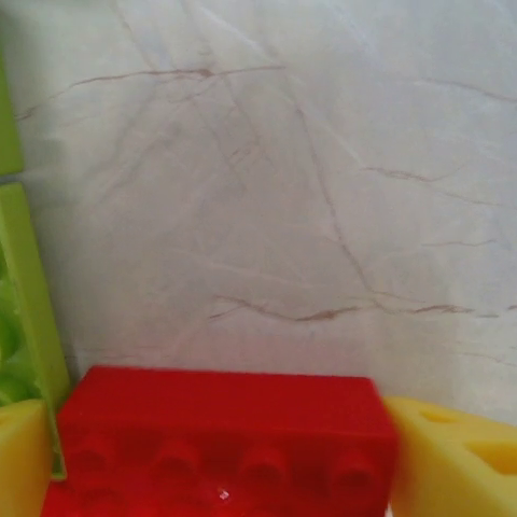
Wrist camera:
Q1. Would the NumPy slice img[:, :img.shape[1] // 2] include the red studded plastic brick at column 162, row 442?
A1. yes

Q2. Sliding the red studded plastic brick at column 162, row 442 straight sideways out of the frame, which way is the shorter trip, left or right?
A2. left

